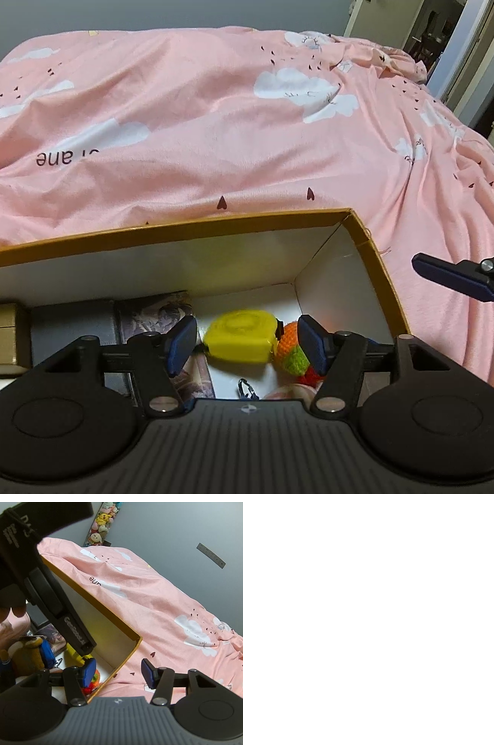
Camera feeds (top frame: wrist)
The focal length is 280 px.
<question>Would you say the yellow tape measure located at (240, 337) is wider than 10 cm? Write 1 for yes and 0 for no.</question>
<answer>0</answer>
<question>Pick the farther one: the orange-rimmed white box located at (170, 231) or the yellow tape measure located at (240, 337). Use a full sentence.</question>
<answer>As for the orange-rimmed white box located at (170, 231) and the yellow tape measure located at (240, 337), the farther away is the yellow tape measure.</answer>
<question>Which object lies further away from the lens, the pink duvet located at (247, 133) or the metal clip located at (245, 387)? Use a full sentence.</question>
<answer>Of the pink duvet located at (247, 133) and the metal clip located at (245, 387), the one farther from the camera is the pink duvet.</answer>
